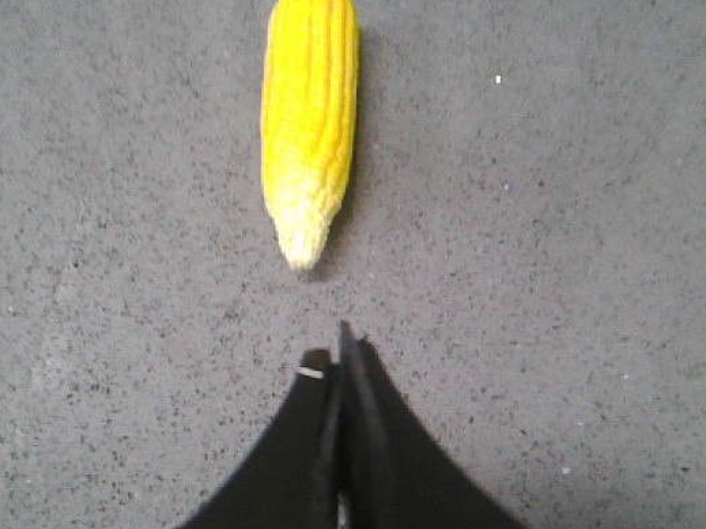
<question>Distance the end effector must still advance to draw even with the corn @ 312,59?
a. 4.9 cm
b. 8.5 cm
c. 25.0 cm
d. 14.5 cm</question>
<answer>c</answer>
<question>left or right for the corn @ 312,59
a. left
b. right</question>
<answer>a</answer>
